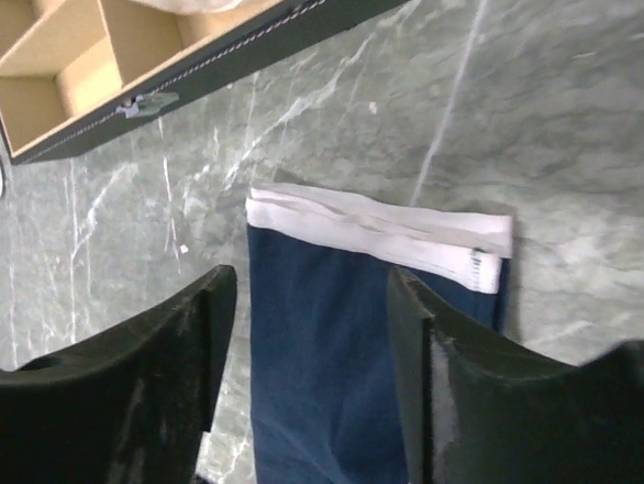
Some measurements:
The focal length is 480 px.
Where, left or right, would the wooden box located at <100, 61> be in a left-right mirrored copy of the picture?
right
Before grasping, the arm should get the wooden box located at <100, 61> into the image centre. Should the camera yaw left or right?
left
